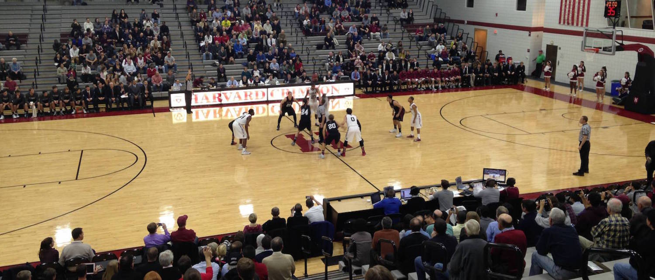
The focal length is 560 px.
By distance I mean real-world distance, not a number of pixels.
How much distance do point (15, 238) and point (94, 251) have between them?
299 centimetres

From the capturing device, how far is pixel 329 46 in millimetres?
31625

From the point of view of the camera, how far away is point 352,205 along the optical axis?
11.2 meters

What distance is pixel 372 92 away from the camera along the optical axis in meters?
27.4

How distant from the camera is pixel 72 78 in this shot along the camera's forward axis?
2427 centimetres

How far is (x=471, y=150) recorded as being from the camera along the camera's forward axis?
16.9 metres

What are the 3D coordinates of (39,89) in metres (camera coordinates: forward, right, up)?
(25.20, -12.96, 2.27)

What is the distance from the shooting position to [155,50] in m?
27.3

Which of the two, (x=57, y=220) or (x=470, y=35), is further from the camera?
(x=470, y=35)

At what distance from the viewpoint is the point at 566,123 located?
802 inches

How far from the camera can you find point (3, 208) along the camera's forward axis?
41.5ft

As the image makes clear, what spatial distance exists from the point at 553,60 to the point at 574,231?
86.6ft

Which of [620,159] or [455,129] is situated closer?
[620,159]

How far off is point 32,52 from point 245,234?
23075 millimetres

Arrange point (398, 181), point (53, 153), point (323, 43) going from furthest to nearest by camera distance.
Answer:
point (323, 43)
point (53, 153)
point (398, 181)

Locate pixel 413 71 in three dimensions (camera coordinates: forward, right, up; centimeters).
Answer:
(2812, 433, 343)

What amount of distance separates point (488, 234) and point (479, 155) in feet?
28.4

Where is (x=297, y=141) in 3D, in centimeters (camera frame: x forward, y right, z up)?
(1847, -100, -4)

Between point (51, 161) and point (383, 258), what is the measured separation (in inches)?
481

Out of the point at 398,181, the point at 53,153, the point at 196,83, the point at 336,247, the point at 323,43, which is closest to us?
the point at 336,247

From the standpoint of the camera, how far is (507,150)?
16953 mm

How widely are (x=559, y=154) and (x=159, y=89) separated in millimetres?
17569

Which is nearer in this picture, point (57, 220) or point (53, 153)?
point (57, 220)
